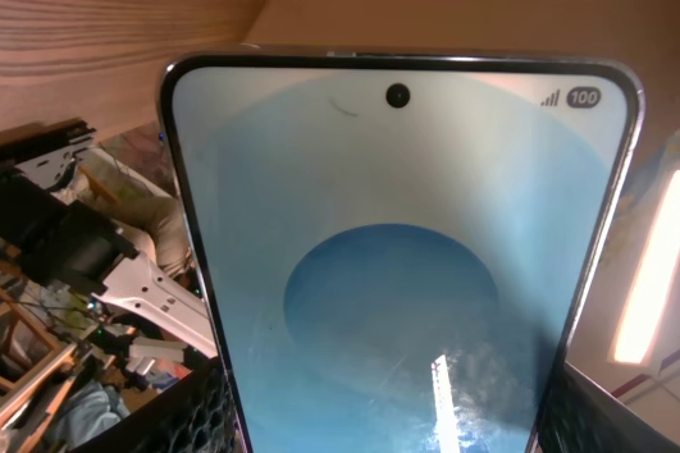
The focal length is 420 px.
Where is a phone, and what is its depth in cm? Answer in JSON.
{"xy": [401, 179], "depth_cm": 6.6}
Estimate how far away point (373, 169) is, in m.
0.065
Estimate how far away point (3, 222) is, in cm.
41.4
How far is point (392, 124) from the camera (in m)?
0.062
